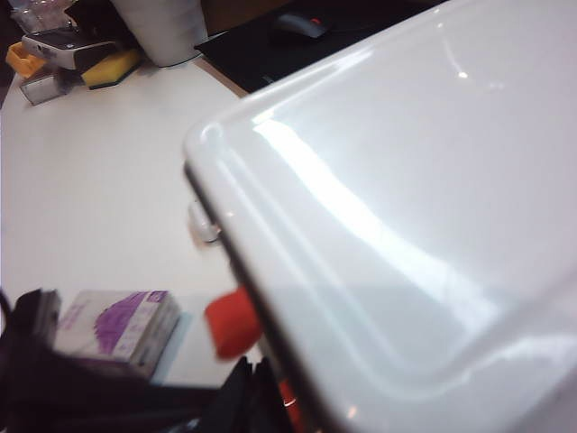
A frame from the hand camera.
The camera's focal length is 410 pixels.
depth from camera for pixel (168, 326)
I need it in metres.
0.281m
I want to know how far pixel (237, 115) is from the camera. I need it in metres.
0.145m
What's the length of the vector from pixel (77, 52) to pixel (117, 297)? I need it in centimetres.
72.2cm
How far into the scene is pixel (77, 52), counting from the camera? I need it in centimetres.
81.8cm
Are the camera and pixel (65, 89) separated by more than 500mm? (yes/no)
yes
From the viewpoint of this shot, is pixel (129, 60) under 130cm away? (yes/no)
yes
